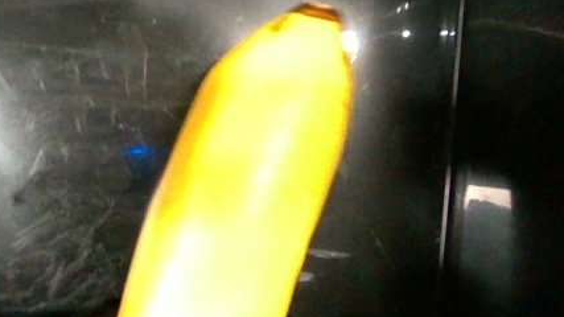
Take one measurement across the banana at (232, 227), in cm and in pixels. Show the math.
Physical span ≈ 3.6 cm
Endpoints: (150, 203), (306, 249)
Span in pixels = √((306 - 150)² + (249 - 203)²) = 163 px
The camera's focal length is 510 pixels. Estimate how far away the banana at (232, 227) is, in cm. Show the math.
Distance = focal length · physical span / span in pixels = 510 · 3.6 / 163 = 11.3 cm
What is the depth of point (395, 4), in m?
0.149
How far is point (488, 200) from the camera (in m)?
0.138
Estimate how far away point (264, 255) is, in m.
0.106
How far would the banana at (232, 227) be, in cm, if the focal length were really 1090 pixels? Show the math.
Distance = focal length · physical span / span in pixels = 1090 · 3.6 / 163 = 24.1 cm
